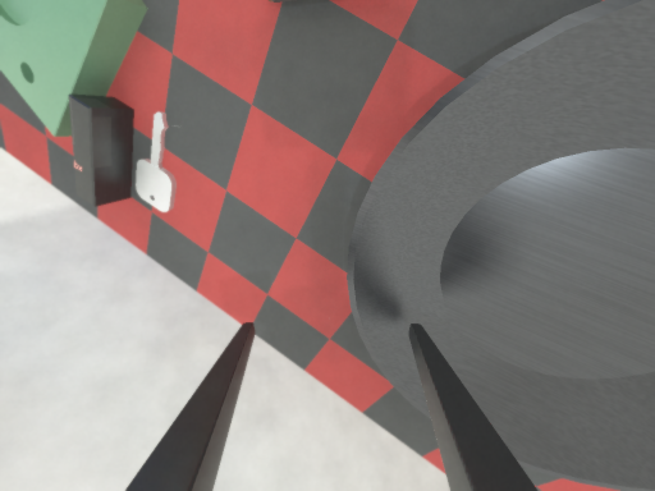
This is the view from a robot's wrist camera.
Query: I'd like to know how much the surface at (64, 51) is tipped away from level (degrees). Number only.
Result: 0
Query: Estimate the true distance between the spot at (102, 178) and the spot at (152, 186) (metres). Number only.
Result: 0.026
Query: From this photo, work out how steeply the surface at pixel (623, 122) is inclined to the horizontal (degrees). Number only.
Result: 25
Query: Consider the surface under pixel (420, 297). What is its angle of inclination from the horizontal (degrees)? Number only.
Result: 25
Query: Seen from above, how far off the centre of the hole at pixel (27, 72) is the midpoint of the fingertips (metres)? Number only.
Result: 0.214
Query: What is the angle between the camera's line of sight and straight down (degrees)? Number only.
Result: 32
